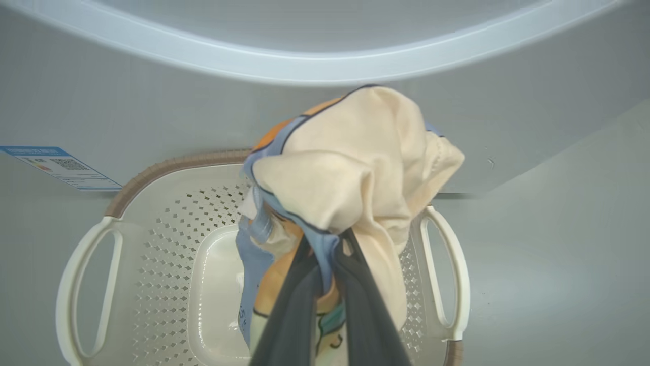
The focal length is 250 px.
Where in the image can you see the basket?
[167, 204]

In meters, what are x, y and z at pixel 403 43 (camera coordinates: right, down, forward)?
(0.054, -0.102, 0.168)

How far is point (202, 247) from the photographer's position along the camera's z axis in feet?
0.986

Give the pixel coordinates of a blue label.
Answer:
(55, 167)

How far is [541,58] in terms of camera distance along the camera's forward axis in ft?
0.553

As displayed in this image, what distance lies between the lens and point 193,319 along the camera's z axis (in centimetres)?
27.7

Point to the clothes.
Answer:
(355,167)

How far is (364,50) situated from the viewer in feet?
0.568

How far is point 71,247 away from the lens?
271 mm

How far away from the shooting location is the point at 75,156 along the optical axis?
244 millimetres

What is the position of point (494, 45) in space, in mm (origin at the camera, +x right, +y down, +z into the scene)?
(115, -100, 163)

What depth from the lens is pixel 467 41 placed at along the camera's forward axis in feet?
0.540

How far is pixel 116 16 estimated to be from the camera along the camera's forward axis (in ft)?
0.477
